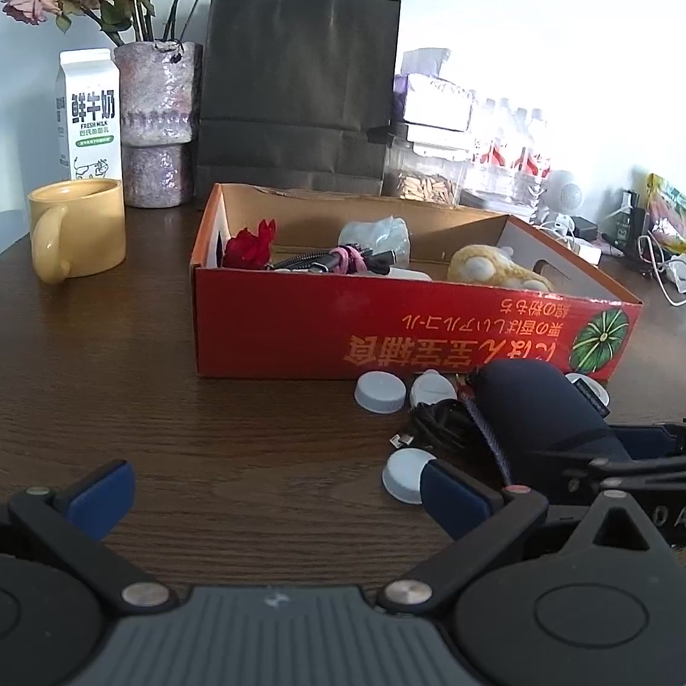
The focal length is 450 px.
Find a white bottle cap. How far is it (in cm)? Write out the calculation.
Location: (379, 392)
Endpoints: (356, 387), (405, 398)
Span in pixels = √((405 − 356)² + (398 − 387)²) = 50 px
Real span ≈ 2.9 cm
Depth = focal length × real span ÷ span in pixels = 450 × 2.9 ÷ 50 = 26.1 cm
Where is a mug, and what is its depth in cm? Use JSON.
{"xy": [75, 216], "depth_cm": 35.4}
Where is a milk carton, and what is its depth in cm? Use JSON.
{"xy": [89, 127], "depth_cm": 48.1}
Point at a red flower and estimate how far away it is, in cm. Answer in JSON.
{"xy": [245, 251], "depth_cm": 33.1}
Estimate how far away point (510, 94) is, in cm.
60.0
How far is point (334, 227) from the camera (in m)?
0.449
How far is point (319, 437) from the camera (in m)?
0.234
